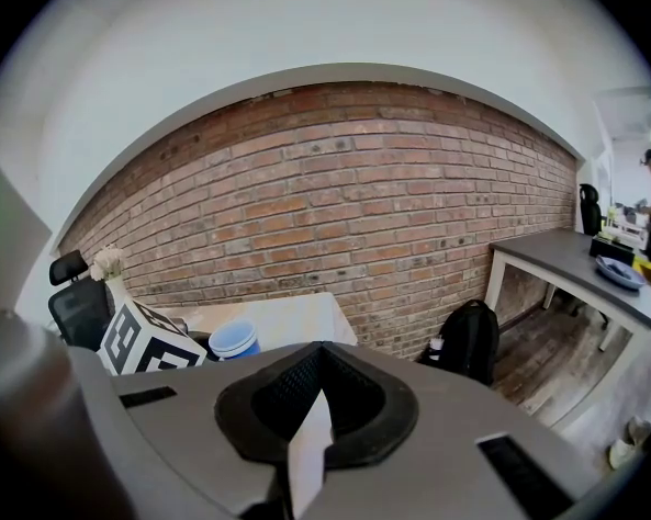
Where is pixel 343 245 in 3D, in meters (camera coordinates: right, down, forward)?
(0.066, -0.056, 0.617)

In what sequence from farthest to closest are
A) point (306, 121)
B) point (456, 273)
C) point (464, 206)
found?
point (456, 273) > point (464, 206) > point (306, 121)

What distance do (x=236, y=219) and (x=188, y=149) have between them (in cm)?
37.3

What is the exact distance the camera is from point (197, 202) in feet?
1.78

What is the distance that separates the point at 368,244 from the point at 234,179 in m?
0.56

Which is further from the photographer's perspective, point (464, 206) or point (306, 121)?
point (464, 206)

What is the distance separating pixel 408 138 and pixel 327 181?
0.36m

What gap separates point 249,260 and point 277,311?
29.0 cm

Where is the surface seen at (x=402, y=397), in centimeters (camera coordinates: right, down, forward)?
(2.7, 4.8, 4.6)

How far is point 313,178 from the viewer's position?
0.54 m

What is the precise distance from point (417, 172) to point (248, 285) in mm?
809

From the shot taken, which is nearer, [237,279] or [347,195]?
[347,195]

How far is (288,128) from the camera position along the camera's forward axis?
48.5 cm

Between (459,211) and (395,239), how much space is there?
32.9 cm

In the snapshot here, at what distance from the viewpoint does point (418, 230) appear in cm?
61.1

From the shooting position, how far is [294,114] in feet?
1.54

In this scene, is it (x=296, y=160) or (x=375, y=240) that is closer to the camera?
(x=296, y=160)

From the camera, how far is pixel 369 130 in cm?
49.4

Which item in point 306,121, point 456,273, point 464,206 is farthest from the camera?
point 456,273

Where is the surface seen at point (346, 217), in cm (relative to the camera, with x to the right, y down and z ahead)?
(7.5, -15.3, 58.8)

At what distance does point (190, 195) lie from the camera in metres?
0.53

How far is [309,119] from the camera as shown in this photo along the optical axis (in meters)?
0.48

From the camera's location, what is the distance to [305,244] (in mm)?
612
